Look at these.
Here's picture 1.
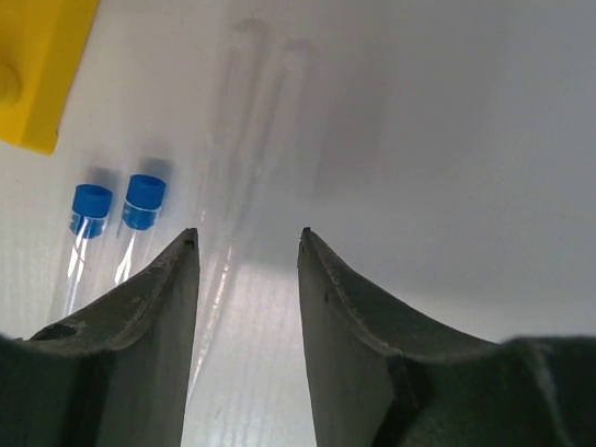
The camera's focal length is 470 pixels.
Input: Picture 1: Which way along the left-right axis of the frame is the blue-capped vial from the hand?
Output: left
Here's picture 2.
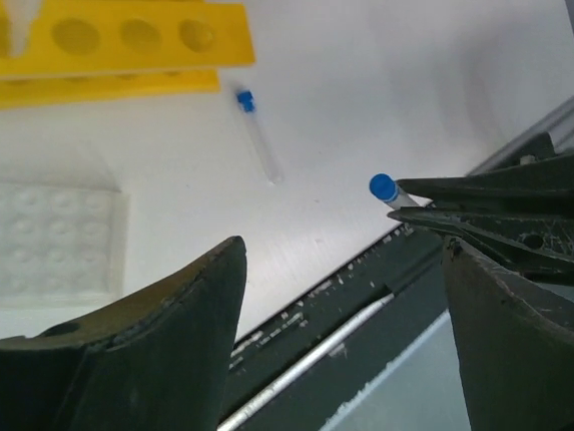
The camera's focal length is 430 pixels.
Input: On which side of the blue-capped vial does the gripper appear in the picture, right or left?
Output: left
